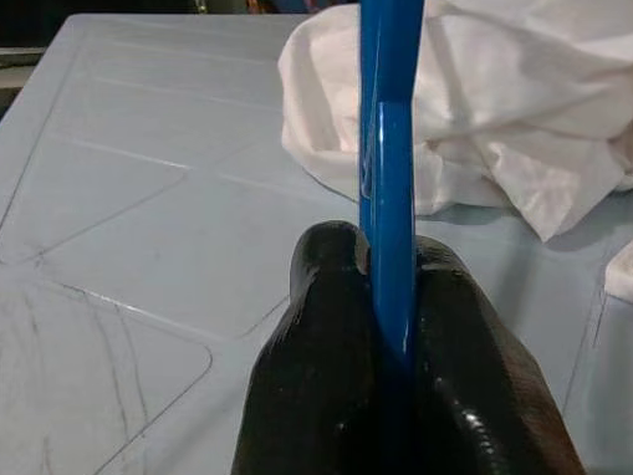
The z-distance from the camera to the surface at <596, 459> is sixteen centimetres.
Measured from the camera, the farther of the surface at <603, 347> and the surface at <423, 355> is the surface at <603, 347>.
The camera is separated from the surface at <240, 115> by forty-one centimetres.
Between the surface at <194, 69> and the surface at <423, 355>, the distance is fifty-one centimetres.
Looking through the camera, the surface at <608, 3> is about twenty-four centimetres away.
The surface at <546, 348> lies at roughly twenty centimetres from the camera.
The range from the camera to the surface at <194, 69> is fifty-two centimetres.
In the real scene, the surface at <546, 348> and the surface at <596, 459> are separated by five centimetres, point to point.
